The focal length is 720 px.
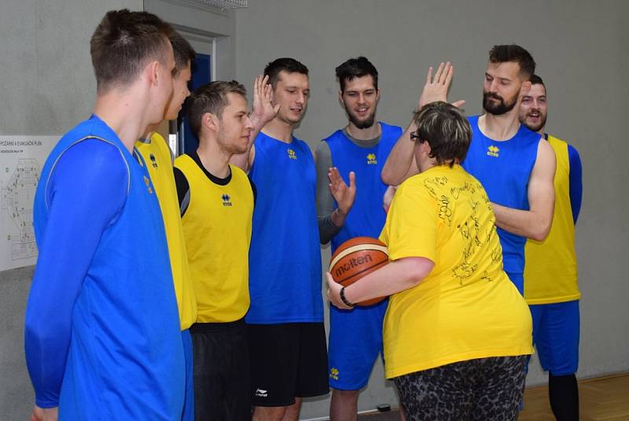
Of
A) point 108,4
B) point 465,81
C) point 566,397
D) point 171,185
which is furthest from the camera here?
point 465,81

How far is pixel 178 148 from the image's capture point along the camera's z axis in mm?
4066

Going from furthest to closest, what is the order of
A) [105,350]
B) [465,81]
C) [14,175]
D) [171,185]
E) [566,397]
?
[465,81] > [566,397] > [14,175] > [171,185] > [105,350]

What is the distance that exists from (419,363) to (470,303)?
255mm

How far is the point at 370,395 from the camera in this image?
15.8ft

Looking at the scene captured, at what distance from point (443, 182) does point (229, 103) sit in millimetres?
979

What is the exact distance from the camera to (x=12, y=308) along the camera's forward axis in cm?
253

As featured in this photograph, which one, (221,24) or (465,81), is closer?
(221,24)

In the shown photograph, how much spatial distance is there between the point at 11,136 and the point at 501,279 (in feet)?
5.70

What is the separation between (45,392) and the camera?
1.58 metres

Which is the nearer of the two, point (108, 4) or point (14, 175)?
point (14, 175)

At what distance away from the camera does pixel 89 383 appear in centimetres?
156

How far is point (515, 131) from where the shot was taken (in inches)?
133

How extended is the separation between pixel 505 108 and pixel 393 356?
1.48 meters

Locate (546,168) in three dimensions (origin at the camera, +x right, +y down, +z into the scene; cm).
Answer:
(105, -19, 325)

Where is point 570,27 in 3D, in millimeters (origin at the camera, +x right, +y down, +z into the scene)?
(2026, -1444, 5691)

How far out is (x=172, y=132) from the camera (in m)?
4.02

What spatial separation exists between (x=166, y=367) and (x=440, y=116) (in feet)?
4.27

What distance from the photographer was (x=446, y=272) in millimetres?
2324

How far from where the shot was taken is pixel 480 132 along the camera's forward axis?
11.2ft

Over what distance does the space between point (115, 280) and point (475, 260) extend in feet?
4.09

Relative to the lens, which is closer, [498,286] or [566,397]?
[498,286]

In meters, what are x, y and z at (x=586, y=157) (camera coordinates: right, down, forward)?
(2.17, -0.42, 5.74)
